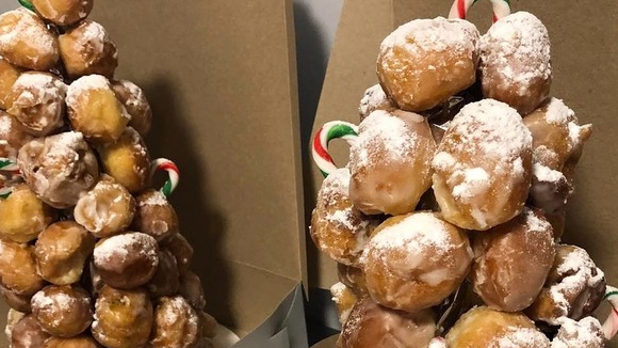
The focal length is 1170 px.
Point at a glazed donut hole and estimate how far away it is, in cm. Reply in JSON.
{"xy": [483, 165], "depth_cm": 35.5}
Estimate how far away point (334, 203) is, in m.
0.404
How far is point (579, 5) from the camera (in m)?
0.455
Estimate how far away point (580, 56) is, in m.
0.461
